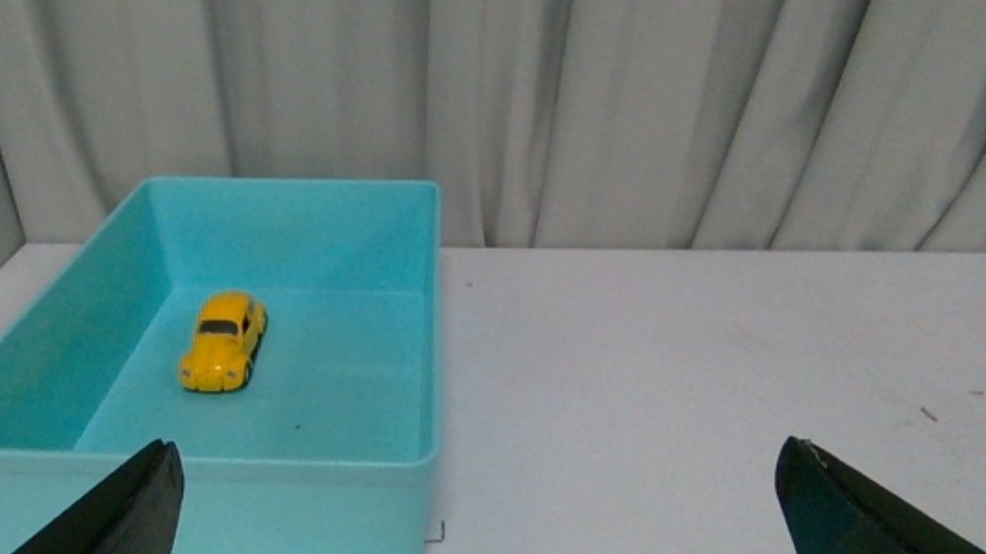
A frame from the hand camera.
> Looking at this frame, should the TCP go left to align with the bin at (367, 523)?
yes
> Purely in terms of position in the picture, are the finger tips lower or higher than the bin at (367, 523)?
higher
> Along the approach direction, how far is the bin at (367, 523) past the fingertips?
15.9 centimeters
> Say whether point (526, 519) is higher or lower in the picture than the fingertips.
lower
